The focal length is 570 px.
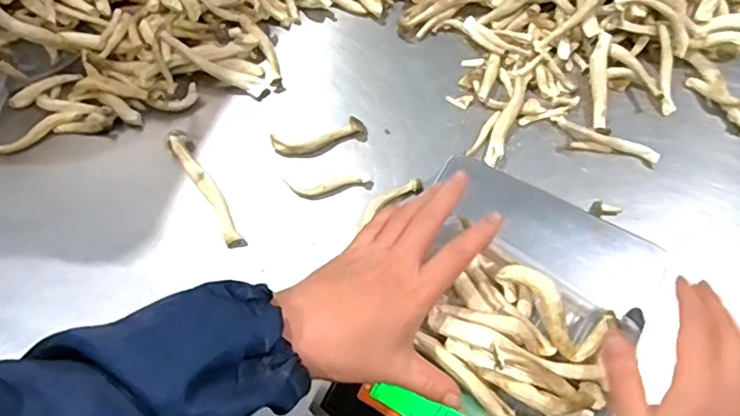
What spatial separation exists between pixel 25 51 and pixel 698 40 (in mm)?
664

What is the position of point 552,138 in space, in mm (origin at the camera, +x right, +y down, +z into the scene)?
(178, -68, 552)

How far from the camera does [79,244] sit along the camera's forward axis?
0.531m

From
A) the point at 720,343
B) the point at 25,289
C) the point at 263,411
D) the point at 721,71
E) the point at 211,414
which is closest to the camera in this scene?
the point at 211,414

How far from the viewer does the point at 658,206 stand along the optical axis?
53.2 cm

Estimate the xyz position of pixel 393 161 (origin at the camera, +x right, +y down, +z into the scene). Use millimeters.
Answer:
(23, -44, 544)

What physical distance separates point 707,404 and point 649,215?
0.269 metres

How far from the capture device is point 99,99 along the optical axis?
560 millimetres

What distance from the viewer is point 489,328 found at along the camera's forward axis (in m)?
0.372

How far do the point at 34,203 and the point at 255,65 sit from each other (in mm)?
255

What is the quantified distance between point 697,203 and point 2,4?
0.674 m

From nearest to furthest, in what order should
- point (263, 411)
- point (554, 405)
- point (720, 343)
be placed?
1. point (720, 343)
2. point (554, 405)
3. point (263, 411)

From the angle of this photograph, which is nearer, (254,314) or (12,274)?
(254,314)

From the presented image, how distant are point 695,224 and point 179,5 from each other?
0.544 metres

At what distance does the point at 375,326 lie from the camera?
0.329 meters

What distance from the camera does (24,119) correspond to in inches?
22.76

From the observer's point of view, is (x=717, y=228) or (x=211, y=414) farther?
(x=717, y=228)

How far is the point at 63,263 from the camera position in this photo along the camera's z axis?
526 millimetres

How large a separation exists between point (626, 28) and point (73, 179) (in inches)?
22.55

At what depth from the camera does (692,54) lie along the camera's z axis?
0.580m

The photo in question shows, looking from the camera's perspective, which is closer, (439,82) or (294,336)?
(294,336)

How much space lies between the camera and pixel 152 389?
0.908ft

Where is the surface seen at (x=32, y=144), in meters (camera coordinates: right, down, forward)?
(-0.338, -0.063, 0.566)
